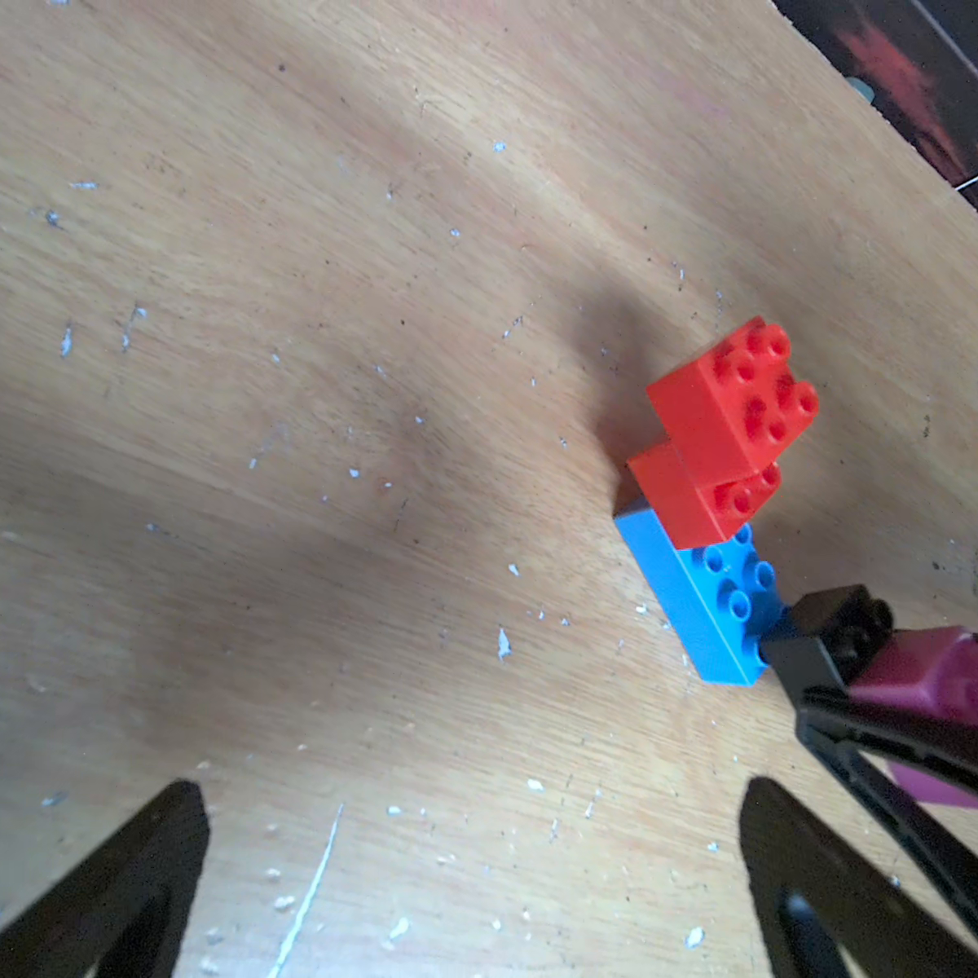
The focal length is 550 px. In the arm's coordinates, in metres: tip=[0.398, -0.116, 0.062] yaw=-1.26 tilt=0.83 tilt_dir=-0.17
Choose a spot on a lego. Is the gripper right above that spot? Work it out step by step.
Lego: pixel (732, 405)
Where the gripper would land: (365, 748)
Error right in the picture ≈ 0.078 m
Error up in the picture ≈ 0.082 m
Picture right, in the arm's axes = (cos(yaw), sin(yaw)) = (cos(-1.26), sin(-1.26)) = (0.306, -0.952)
Picture up, in the arm's axes = (-sin(yaw), cos(yaw)) = (0.952, 0.306)
Move = error right × picture right + error up × picture up = 0.078 × (0.306, -0.952) + 0.082 × (0.952, 0.306) = (0.102, -0.049) m
Goal = tip + move = (0.398, -0.116) + (0.102, -0.049) = (0.500, -0.165) m
Length of the move = √(0.102² + (-0.049)²) = 0.113 m
Lined up (within 0.02 m)? 0.113 ≥ 0.02, so no
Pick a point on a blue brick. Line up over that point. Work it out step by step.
Blue brick: pixel (715, 588)
Where the gripper would land: (365, 748)
Error right in the picture ≈ 0.110 m
Error up in the picture ≈ 0.041 m
Picture right, in the arm's axes = (cos(yaw), sin(yaw)) = (cos(-1.26), sin(-1.26)) = (0.306, -0.952)
Picture up, in the arm's axes = (-sin(yaw), cos(yaw)) = (0.952, 0.306)
Move = error right × picture right + error up × picture up = 0.110 × (0.306, -0.952) + 0.041 × (0.952, 0.306) = (0.073, -0.092) m
Goal = tip + move = (0.398, -0.116) + (0.073, -0.092) = (0.471, -0.208) m
Length of the move = √(0.073² + (-0.092)²) = 0.117 m
Lined up to begin with (within 0.02 m)? 0.117 ≥ 0.02, so no
